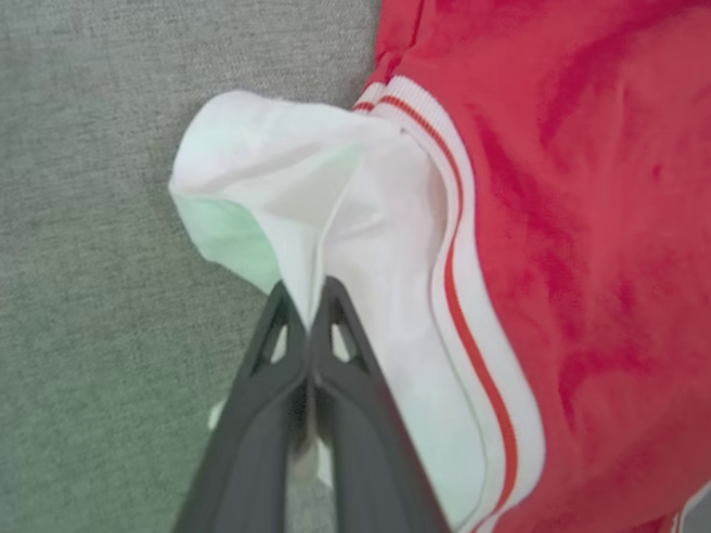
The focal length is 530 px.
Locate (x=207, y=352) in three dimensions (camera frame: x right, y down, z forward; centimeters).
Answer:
(-3.8, 2.2, 13.9)

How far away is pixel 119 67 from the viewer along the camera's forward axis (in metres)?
0.133

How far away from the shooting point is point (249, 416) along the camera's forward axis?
6.9 centimetres

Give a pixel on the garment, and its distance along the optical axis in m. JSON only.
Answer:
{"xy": [656, 153], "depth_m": 0.170}

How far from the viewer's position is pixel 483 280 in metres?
0.146

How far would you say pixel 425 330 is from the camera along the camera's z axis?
13.2 centimetres

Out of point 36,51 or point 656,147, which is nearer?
point 36,51

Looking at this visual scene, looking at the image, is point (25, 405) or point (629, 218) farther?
point (629, 218)

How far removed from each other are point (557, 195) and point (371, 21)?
0.075 meters

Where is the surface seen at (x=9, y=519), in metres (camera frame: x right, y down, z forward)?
(-0.082, 0.060, 0.127)

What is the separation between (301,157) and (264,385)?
2.39 inches

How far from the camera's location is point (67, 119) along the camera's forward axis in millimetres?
129

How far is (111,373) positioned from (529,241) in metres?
0.117

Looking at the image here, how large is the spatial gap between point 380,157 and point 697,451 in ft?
0.432

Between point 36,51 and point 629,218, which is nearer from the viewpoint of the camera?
point 36,51

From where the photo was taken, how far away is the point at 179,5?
138mm

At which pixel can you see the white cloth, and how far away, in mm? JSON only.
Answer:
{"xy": [322, 186], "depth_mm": 114}

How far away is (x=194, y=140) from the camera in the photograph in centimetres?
12.6

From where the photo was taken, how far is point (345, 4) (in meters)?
0.151
